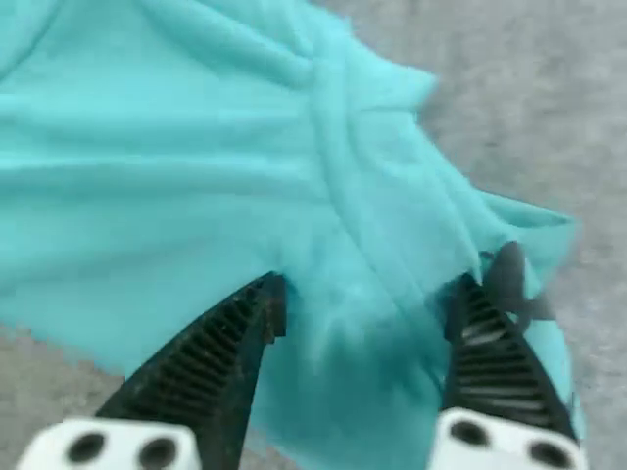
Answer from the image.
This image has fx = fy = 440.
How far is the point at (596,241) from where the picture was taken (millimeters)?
120 mm

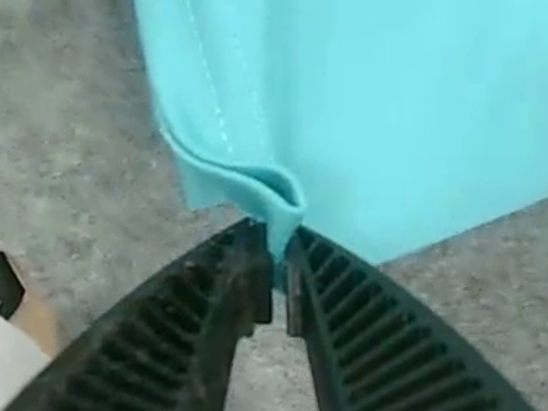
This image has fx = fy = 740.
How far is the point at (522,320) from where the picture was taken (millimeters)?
216 mm

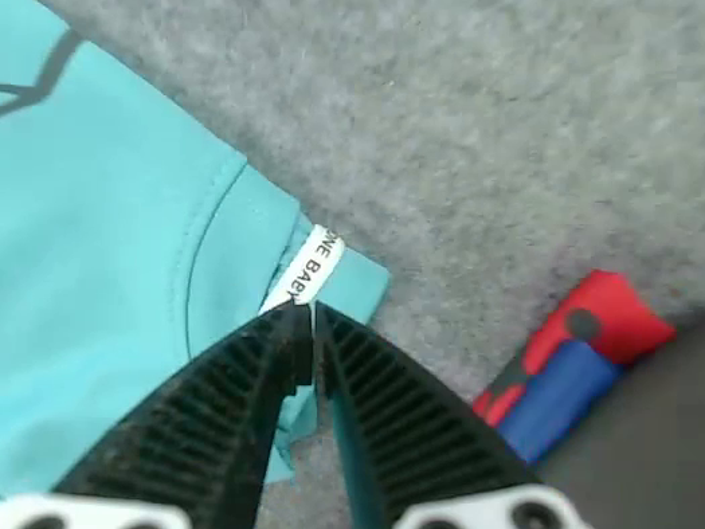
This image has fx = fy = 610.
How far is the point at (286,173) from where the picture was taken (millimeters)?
166 mm

